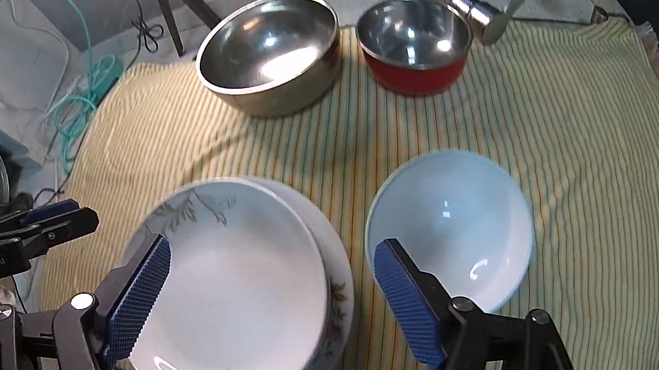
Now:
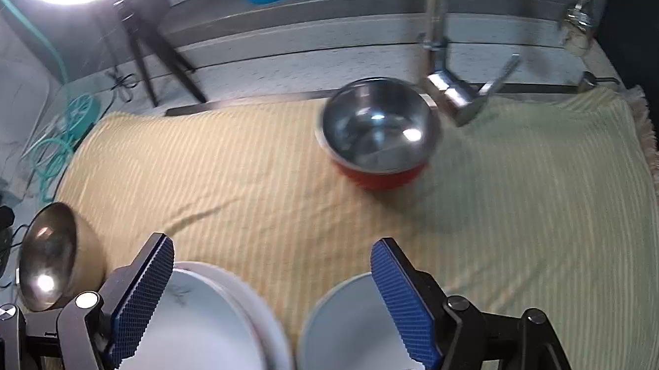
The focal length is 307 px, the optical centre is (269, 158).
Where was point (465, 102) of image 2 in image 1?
[489, 19]
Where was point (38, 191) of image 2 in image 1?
[60, 153]
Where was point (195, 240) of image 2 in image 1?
[233, 162]
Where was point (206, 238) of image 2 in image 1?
[244, 158]
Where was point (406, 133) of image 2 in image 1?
[437, 45]
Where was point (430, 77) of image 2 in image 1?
[453, 0]
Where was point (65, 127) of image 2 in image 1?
[87, 87]
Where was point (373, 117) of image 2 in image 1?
[405, 33]
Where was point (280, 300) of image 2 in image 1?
[330, 211]
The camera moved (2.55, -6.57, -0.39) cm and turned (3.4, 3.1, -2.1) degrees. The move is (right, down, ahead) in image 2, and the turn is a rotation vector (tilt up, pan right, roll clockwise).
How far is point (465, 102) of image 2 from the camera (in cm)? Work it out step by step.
Match in image 1: (489, 19)
Lens distortion: too large to triangulate
Depth by eye ~ 25.3 cm
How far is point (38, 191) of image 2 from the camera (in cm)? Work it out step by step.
Match in image 1: (60, 153)
Lens distortion: too large to triangulate
Depth by eye ~ 51.6 cm
